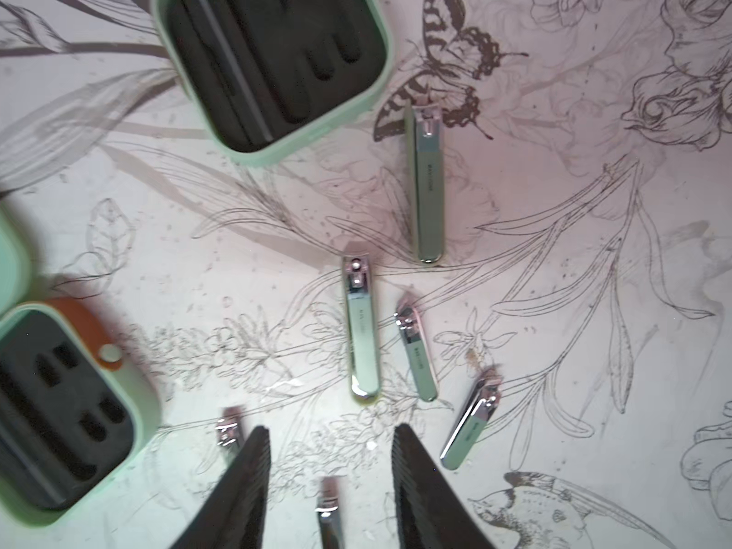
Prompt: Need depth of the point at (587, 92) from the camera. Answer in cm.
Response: 18.6

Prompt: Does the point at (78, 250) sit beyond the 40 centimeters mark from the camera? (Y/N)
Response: N

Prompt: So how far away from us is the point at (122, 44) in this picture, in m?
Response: 0.163

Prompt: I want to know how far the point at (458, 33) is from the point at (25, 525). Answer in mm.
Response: 378

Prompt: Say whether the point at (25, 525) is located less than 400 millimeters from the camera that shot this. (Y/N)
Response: Y

